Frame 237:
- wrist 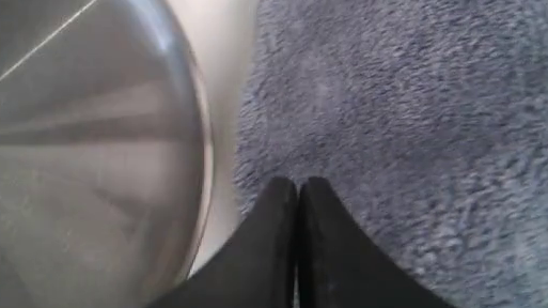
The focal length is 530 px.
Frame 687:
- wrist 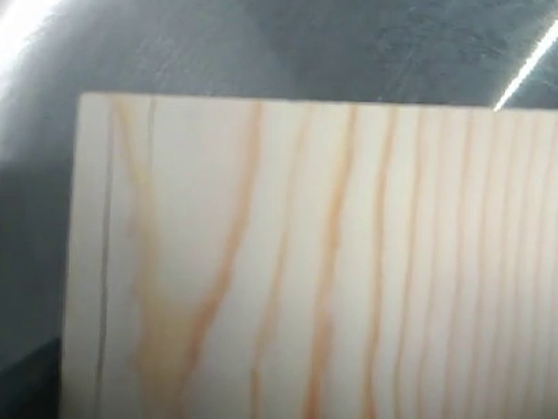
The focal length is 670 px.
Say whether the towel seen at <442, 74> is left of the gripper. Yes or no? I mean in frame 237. no
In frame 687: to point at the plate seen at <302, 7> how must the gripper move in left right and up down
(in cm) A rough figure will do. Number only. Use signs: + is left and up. +1, +6
